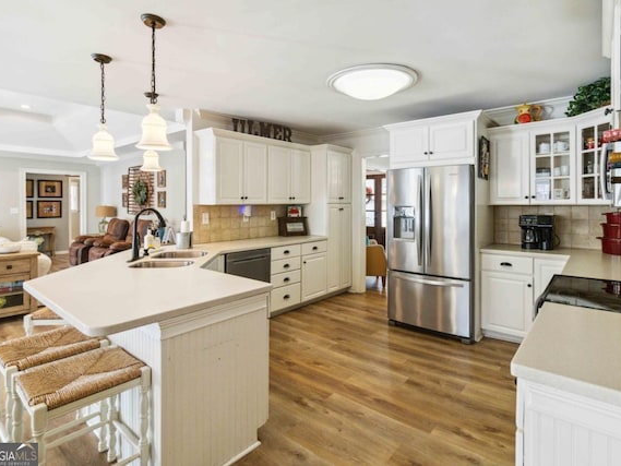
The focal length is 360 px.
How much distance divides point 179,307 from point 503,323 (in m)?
3.06

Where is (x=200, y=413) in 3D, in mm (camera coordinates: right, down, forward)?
(-501, 821, 1660)

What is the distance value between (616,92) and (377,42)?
135 cm

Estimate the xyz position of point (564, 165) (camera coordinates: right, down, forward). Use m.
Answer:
(2.37, -0.63, 3.32)

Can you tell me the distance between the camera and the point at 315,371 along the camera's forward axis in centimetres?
283

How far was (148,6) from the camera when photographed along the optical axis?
1.94 m

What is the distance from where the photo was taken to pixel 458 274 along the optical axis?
11.2ft

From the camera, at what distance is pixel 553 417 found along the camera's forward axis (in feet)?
2.90

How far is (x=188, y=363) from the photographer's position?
160 cm

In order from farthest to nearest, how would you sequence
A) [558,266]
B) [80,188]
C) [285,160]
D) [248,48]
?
[80,188] > [285,160] > [558,266] > [248,48]

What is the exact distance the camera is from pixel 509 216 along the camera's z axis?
12.6ft

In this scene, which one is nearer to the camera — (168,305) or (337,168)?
(168,305)

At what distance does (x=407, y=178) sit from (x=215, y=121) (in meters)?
2.28

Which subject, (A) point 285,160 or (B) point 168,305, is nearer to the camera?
(B) point 168,305

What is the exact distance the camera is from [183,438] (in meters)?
1.60

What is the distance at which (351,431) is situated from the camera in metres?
2.09

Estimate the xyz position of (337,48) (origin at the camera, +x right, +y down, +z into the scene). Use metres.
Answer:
(0.19, -1.26, 2.46)

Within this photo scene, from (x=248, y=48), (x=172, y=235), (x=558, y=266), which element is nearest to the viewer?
(x=248, y=48)

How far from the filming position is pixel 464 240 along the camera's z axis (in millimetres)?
3372

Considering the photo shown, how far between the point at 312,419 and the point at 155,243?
216 centimetres

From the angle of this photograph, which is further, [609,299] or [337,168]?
[337,168]

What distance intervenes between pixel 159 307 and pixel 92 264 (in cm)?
129

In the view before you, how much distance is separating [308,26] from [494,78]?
5.73ft
